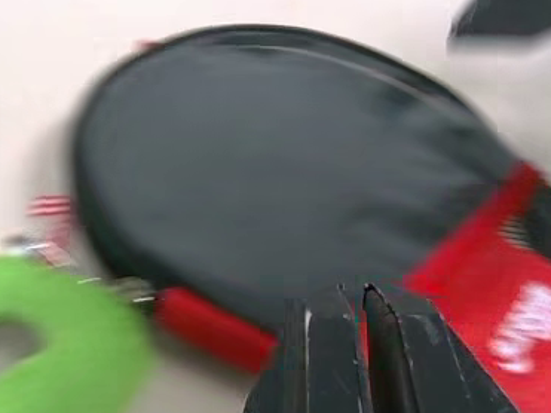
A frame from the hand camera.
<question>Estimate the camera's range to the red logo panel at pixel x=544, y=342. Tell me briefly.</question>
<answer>The red logo panel at pixel x=544, y=342 sits about 6.7 inches away.</answer>
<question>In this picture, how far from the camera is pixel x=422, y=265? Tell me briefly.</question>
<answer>Somewhere near 7.4 inches.</answer>
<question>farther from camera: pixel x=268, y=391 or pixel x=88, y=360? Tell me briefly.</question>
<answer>My answer is pixel x=88, y=360.</answer>
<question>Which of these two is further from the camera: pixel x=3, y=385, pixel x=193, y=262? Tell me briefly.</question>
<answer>Pixel x=193, y=262, by depth.</answer>
